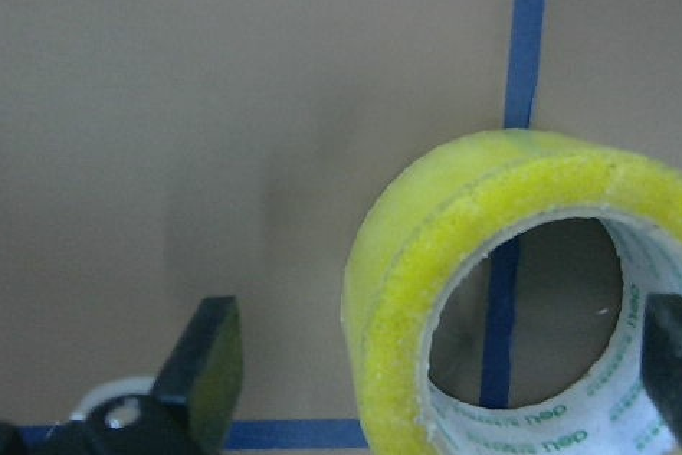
By how much, and which way, is the tape @ (596, 442) off to the side of the gripper? I need it in centimetres.

That's 4.8 centimetres right.

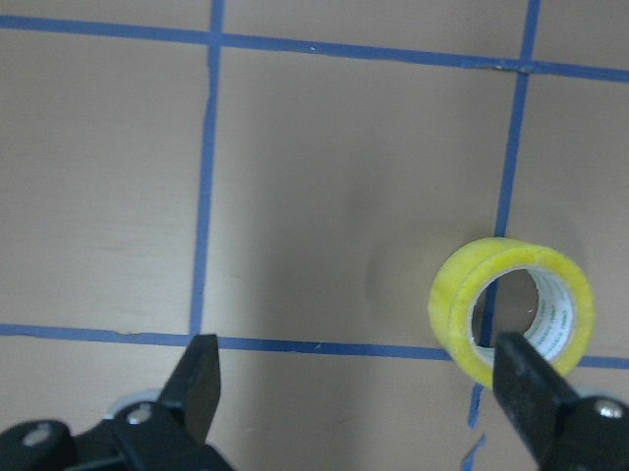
By how much, and which way, is the tape @ (560, 331) off to the side of the gripper? I need it in centimetres.

That's 16.4 centimetres right.

